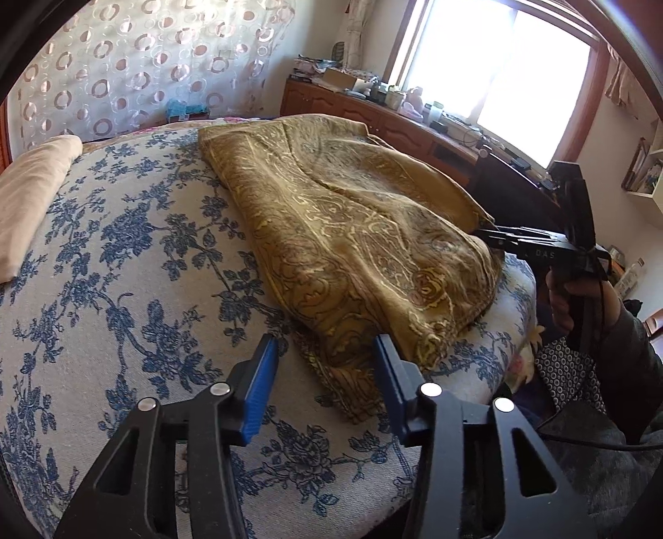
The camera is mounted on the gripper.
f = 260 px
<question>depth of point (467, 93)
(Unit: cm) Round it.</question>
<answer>116 cm</answer>
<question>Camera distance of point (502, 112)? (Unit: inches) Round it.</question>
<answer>41 in</answer>
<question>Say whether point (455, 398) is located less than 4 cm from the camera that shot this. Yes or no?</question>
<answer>no</answer>
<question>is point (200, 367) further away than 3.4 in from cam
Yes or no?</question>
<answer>yes</answer>
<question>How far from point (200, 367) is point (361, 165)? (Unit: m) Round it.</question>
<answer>0.27 m</answer>
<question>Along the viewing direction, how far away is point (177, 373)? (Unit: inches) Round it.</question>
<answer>4 in</answer>
